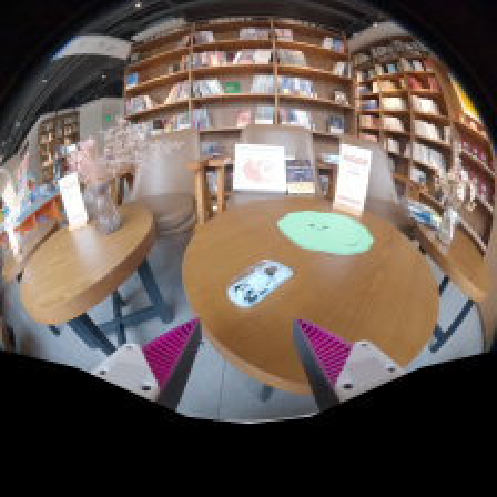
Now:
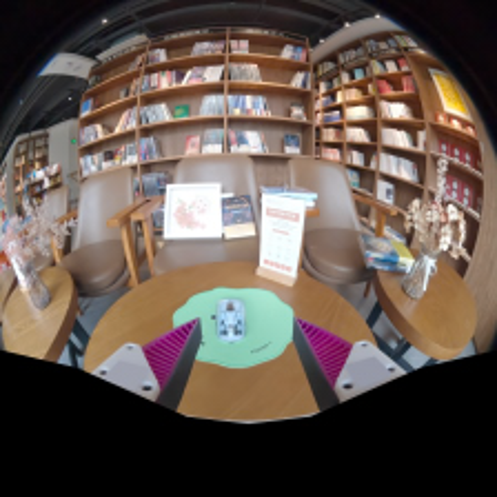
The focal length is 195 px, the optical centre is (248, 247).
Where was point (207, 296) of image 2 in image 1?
[300, 214]
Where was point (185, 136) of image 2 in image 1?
[236, 110]
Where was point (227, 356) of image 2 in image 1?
[330, 246]
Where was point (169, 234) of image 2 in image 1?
[238, 185]
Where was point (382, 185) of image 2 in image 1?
[415, 172]
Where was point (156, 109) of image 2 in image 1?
[208, 84]
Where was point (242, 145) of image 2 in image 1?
[292, 122]
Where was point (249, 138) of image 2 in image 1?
[298, 116]
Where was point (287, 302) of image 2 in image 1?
[361, 223]
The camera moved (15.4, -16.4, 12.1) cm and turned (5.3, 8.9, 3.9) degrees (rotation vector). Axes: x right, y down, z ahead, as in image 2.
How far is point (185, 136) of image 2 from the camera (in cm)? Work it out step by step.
Match in image 1: (236, 110)
Lens distortion: too large to triangulate
Depth ~ 177.8 cm
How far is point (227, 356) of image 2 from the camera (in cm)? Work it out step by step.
Match in image 1: (330, 246)
Lens distortion: too large to triangulate
Depth ~ 30.2 cm
